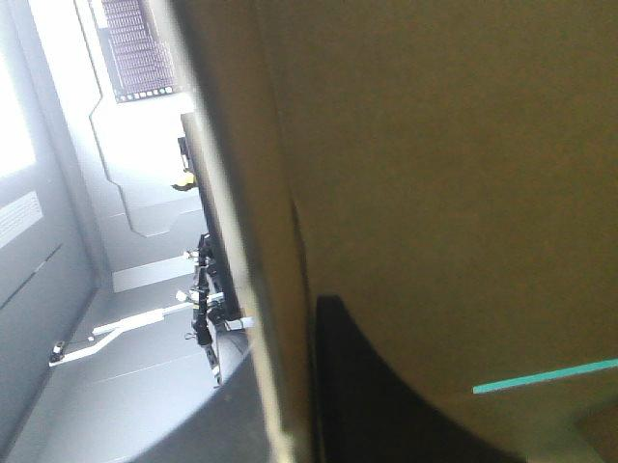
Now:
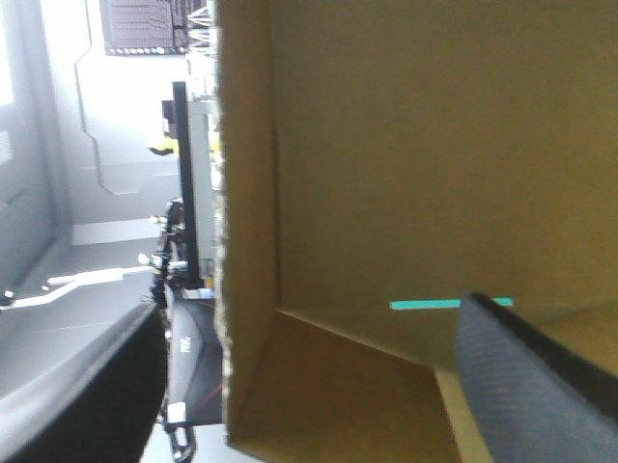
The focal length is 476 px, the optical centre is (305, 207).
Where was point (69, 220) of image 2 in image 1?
[106, 269]
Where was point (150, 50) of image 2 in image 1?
[158, 91]
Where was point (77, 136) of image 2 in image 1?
[102, 186]
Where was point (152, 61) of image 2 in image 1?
[162, 101]
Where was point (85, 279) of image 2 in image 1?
[128, 324]
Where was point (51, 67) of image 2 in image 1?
[68, 123]
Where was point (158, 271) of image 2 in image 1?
[197, 306]
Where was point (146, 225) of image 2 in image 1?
[180, 262]
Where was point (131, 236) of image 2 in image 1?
[168, 275]
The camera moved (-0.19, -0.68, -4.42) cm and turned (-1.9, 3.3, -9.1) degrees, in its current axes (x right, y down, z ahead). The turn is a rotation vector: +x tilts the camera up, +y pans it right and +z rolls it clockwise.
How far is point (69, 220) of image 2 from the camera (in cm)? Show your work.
Same point in image 1: (106, 269)
Lens distortion: small
Without the rotation = (106, 269) rotated by (1.9, -3.3, 9.1) degrees = (67, 219)
Parallax in x = 67 − 69 = -2 px, too small to triangulate
Estimated depth ≈ 417.1 cm
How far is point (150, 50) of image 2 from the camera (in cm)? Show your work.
Same point in image 1: (158, 91)
Lens distortion: small
Without the rotation = (158, 91) rotated by (1.9, -3.3, 9.1) degrees = (148, 47)
Parallax in y = 47 − 50 = -3 px, too small to triangulate
Estimated depth ≈ 396.2 cm
